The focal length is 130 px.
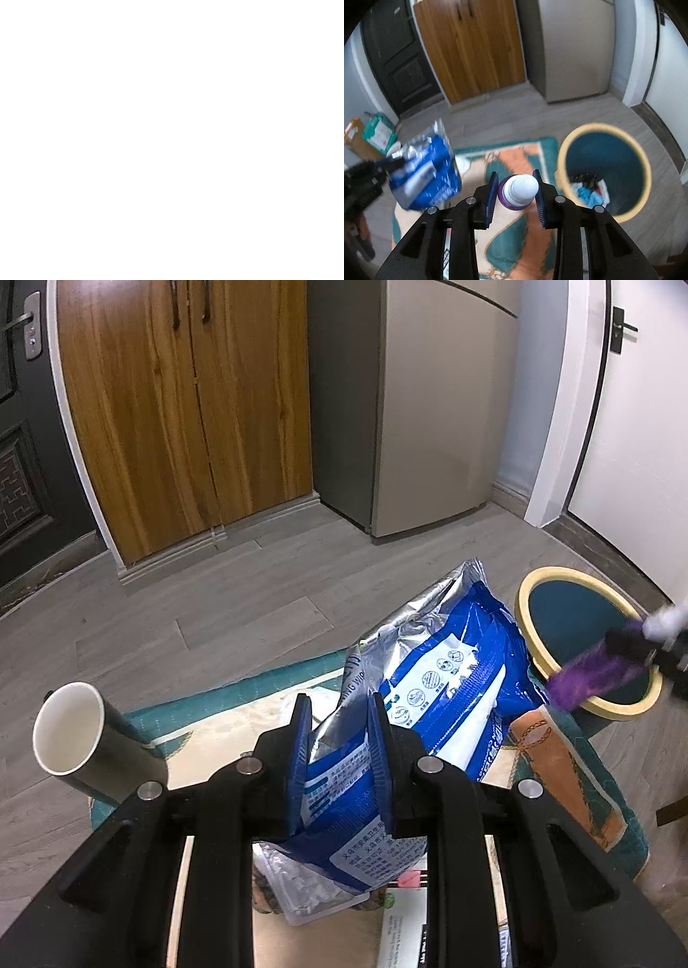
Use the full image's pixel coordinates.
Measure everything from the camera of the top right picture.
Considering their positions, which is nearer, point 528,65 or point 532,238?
point 532,238

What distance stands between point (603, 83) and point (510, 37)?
716 mm

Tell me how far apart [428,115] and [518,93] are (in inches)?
33.95

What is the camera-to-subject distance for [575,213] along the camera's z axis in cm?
6.1

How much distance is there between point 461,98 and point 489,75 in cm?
26.0

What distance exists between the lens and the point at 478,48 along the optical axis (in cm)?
63.3

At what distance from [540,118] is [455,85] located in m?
0.609

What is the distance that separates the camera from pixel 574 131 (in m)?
0.312

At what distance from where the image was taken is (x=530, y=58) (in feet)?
2.515

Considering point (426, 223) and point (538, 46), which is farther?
point (538, 46)

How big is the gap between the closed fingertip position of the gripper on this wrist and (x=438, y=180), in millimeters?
102

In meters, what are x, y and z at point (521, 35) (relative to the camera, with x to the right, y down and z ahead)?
(0.037, -0.750, 0.699)

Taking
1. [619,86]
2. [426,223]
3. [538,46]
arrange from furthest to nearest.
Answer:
1. [619,86]
2. [538,46]
3. [426,223]

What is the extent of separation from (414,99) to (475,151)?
56.58 inches

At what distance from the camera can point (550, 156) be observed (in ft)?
1.008

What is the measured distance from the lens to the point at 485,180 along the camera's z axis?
0.301 metres

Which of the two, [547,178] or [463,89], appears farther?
[463,89]

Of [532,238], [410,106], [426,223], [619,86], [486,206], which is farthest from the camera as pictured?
[410,106]

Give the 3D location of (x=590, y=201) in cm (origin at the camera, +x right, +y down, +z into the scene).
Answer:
(25.8, 20.3, 37.3)

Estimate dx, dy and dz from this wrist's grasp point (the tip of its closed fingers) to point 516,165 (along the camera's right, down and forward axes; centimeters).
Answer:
(-0.1, 1.8, 18.2)

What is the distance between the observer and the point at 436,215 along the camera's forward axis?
58mm

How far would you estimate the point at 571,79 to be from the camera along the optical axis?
68.4 cm

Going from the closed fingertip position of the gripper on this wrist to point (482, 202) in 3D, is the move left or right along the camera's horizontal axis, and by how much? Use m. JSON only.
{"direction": "left", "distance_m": 0.022}

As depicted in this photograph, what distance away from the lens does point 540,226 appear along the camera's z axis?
8.43 inches

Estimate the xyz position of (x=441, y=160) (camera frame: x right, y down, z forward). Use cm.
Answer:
(-9.0, 2.2, 14.0)

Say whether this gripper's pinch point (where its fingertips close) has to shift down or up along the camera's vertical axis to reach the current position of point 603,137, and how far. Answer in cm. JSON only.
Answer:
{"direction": "up", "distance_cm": 5.2}

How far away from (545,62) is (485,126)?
504mm
